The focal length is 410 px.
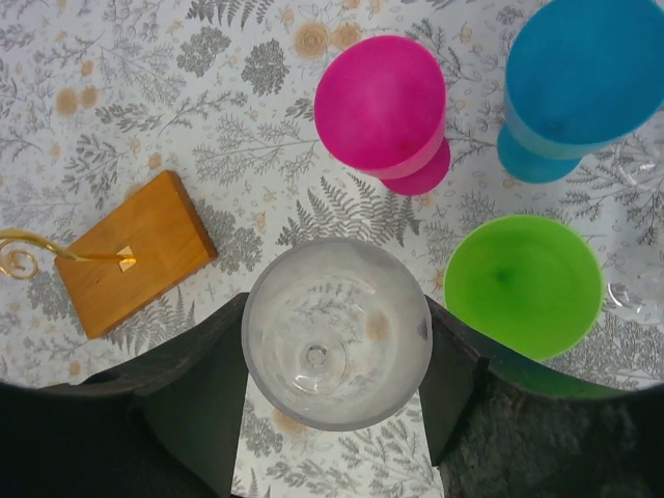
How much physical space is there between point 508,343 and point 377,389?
0.16 m

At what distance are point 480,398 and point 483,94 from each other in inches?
14.69

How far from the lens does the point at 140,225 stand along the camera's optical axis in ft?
1.59

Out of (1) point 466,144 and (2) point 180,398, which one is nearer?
(2) point 180,398

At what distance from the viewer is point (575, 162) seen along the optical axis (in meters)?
0.36

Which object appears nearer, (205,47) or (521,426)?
(521,426)

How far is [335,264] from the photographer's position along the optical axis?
12.1 centimetres

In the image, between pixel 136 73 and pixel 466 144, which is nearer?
pixel 466 144

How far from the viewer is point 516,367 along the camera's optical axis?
82 mm

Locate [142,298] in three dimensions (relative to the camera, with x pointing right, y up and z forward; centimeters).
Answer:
(-23.3, -5.4, 48.8)

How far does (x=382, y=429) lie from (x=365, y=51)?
352 millimetres

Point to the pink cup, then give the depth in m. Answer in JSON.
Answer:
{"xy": [381, 103], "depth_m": 0.316}

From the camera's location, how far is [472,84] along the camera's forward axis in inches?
15.34

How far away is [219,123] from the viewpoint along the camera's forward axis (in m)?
0.48

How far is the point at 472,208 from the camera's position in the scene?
390mm

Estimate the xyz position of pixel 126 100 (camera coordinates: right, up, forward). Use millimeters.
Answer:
(-270, 198, 518)

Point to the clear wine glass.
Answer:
(337, 342)

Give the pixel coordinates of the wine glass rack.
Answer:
(135, 254)

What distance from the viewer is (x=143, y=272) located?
48.6 cm

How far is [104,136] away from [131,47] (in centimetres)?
11.9
